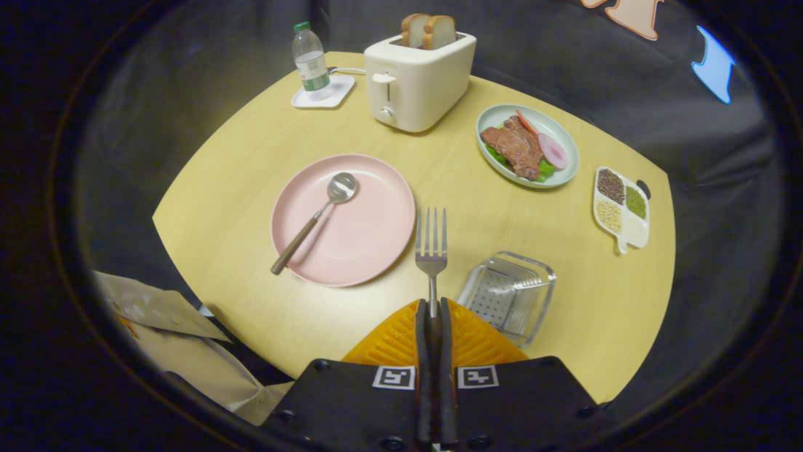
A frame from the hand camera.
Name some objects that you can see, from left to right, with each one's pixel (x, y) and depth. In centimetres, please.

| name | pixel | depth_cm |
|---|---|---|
| clear plastic bottle | [308, 52] | 31.0 |
| white divided spice tray | [339, 86] | 46.5 |
| pink plate | [354, 241] | 30.8 |
| white toaster | [410, 89] | 30.3 |
| bread slice | [440, 31] | 27.7 |
| light green plate | [495, 115] | 42.1 |
| cooked meat | [518, 150] | 35.1 |
| onion slice | [553, 153] | 38.3 |
| white divided spice tray | [621, 207] | 34.3 |

